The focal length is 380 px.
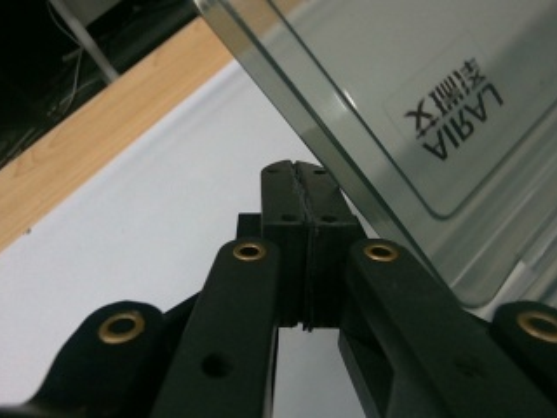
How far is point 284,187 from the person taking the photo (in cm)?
10.2

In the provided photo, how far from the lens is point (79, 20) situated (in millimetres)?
1252

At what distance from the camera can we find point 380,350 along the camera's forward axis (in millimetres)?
74

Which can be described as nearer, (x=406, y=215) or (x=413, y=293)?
(x=413, y=293)

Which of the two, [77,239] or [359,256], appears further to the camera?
[77,239]

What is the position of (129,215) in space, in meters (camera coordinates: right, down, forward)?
(-0.069, 0.003, 0.173)

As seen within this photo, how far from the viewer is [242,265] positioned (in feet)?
0.241

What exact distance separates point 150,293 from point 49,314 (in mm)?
47

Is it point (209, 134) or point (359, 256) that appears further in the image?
point (209, 134)

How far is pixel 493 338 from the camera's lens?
0.200 feet

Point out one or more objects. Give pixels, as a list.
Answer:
- clear lid (437, 112)

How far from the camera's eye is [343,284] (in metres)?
0.085

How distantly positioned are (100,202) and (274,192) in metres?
0.120

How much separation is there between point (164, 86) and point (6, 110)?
1.297 metres

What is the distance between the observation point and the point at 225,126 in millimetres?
188

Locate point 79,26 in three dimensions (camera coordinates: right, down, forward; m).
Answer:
(-0.671, -0.612, 1.243)

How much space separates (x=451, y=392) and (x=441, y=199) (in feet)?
0.256

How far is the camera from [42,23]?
4.310ft
